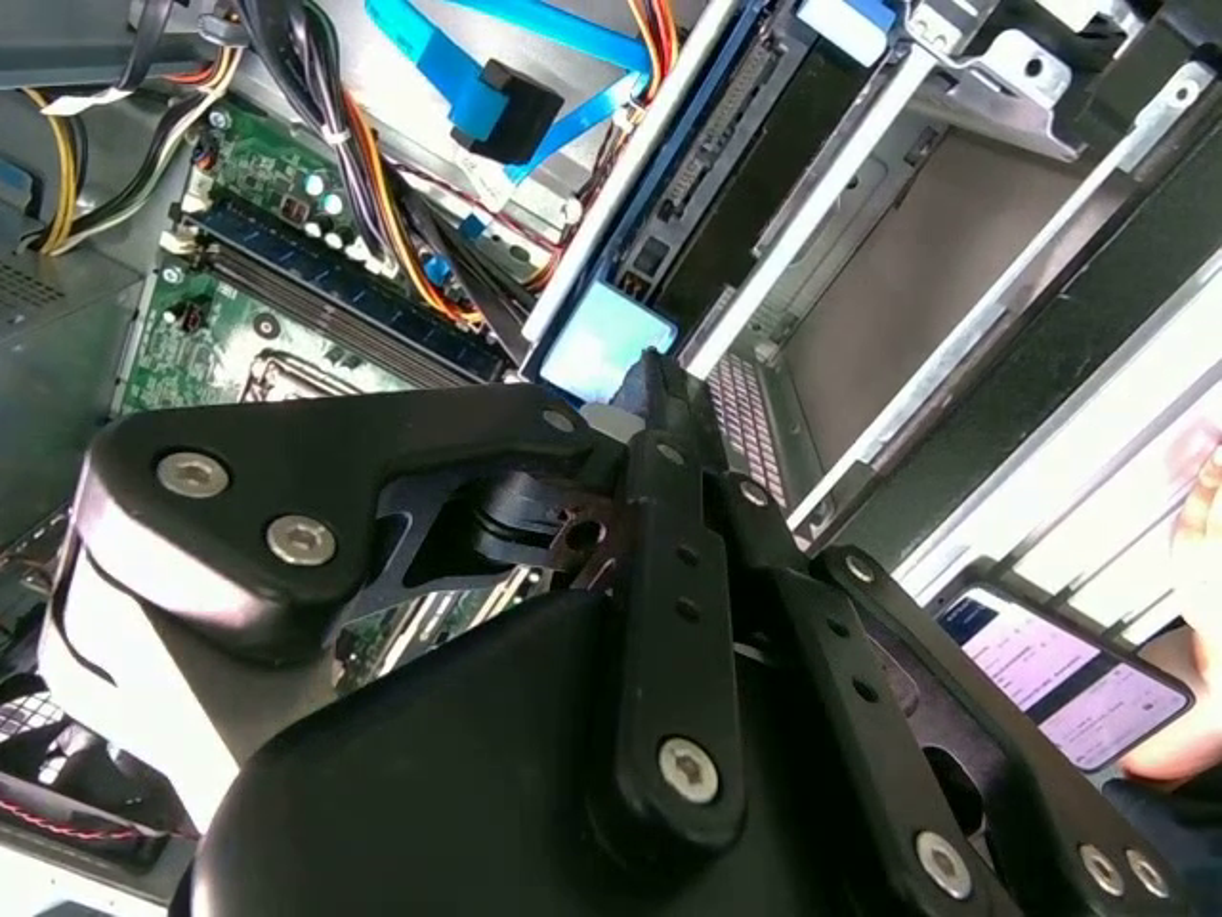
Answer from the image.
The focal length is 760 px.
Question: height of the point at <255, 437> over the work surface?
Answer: 24.9 centimeters

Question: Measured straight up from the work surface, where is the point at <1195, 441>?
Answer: 0.0 centimeters

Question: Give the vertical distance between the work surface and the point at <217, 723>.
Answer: 27.6 centimeters

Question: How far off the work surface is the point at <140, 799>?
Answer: 14.0 centimeters

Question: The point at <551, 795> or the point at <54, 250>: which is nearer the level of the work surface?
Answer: the point at <54, 250>

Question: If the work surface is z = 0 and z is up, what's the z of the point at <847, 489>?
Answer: 16.7 centimeters

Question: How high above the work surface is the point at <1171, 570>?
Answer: 0.0 centimeters

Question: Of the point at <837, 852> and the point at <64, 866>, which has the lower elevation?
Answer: the point at <64, 866>

